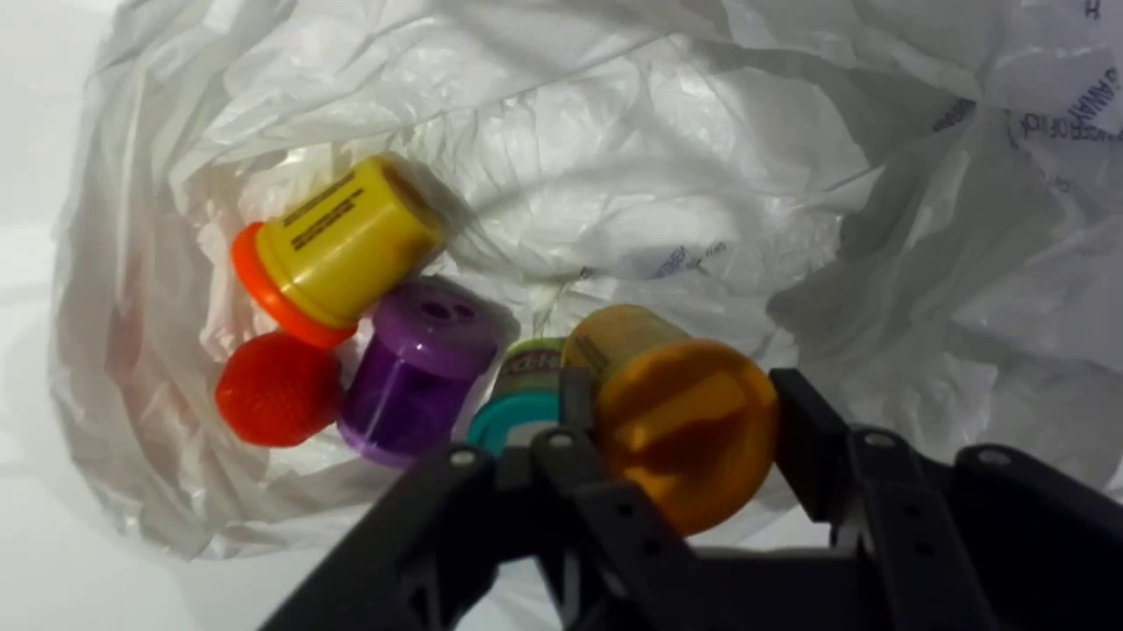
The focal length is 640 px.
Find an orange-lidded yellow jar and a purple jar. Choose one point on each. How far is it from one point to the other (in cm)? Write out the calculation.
Orange-lidded yellow jar: pixel (693, 437), depth ~ 15.2 cm
Purple jar: pixel (408, 386), depth ~ 23.3 cm
Offset in the image plane ~ 8.7 cm
Depth offset = 23.3 - 15.2 = 8.1 cm
Distance = sqrt(offset in the image plane**2 + depth offset**2) = sqrt(8.7**2 + 8.1**2) = 11.9 cm
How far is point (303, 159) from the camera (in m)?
0.216
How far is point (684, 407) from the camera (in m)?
0.151
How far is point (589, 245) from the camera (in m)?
0.239
